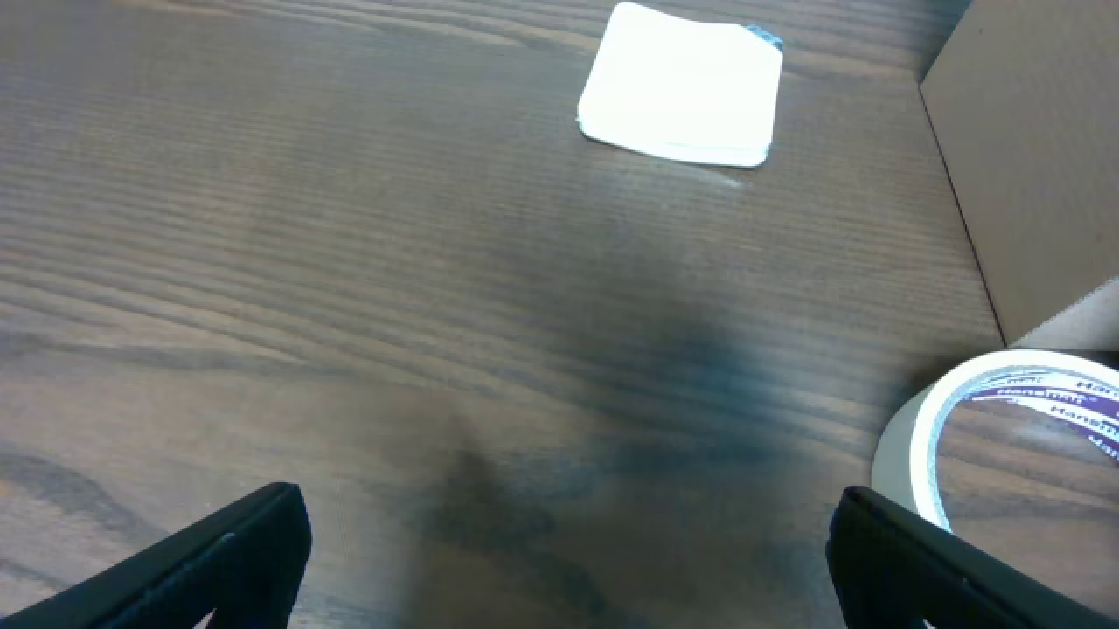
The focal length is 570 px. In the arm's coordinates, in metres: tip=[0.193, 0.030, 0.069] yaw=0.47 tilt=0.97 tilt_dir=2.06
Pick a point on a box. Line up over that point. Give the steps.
Box: at (1020, 88)
Spot straight below the gripper: (563, 568)
Error right in the picture ≈ 0.156 m
Error up in the picture ≈ 0.147 m
Picture right, in the arm's axes = (cos(yaw), sin(yaw)) = (cos(0.47), sin(0.47)) = (0.892, 0.453)
Picture up, in the arm's axes = (-sin(yaw), cos(yaw)) = (-0.453, 0.892)
Move = error right · picture right + error up · picture up = 0.156 · (0.892, 0.453) + 0.147 · (-0.453, 0.892) = (0.073, 0.202) m
New position = tip + move = (0.193, 0.030) + (0.073, 0.202) = (0.266, 0.232) m
Distance to move = √(0.073² + 0.202²) = 0.215 m
Lined up before the move (within 0.02 m)? 0.215 ≥ 0.02, so no
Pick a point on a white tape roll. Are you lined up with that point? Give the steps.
White tape roll: at (1055, 383)
Spot straight below the gripper: (563, 568)
Error right in the picture ≈ 0.148 m
Error up in the picture ≈ 0.050 m
Picture right, in the arm's axes = (cos(yaw), sin(yaw)) = (cos(0.47), sin(0.47)) = (0.892, 0.453)
Picture up, in the arm's axes = (-sin(yaw), cos(yaw)) = (-0.453, 0.892)
Move = error right · picture right + error up · picture up = 0.148 · (0.892, 0.453) + 0.050 · (-0.453, 0.892) = (0.109, 0.112) m
New position = tip + move = (0.193, 0.030) + (0.109, 0.112) = (0.302, 0.142) m
Distance to move = √(0.109² + 0.112²) = 0.156 m
Lined up (within 0.02 m)? 0.156 ≥ 0.02, so no
